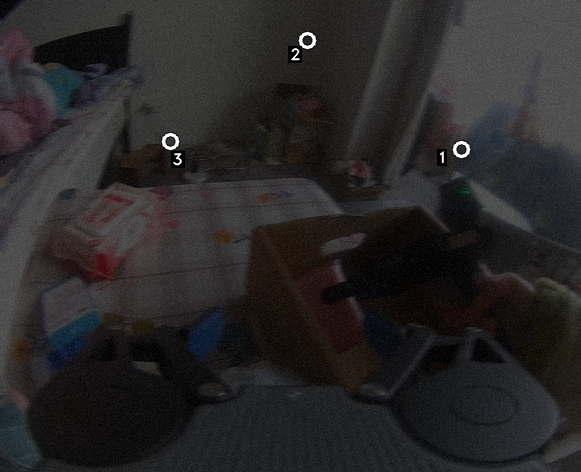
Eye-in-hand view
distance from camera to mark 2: 149 cm
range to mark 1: 205 cm
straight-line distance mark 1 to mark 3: 247 cm
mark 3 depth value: 166 cm
